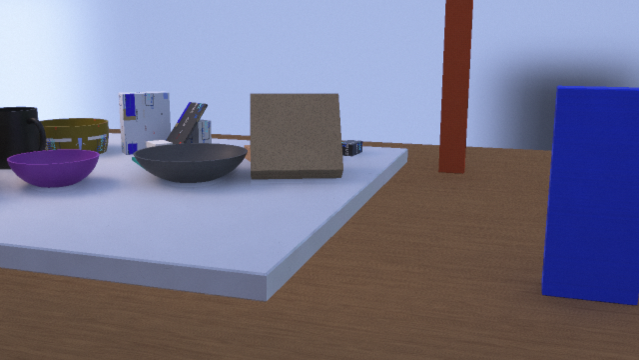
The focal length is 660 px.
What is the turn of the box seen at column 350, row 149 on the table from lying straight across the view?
around 65°
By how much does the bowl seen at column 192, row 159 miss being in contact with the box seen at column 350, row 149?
around 239mm
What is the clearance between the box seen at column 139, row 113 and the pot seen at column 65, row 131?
around 27mm
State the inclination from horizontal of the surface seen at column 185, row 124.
around 51°
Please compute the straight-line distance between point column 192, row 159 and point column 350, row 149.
around 316mm
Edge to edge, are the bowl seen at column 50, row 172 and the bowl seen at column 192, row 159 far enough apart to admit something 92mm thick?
no
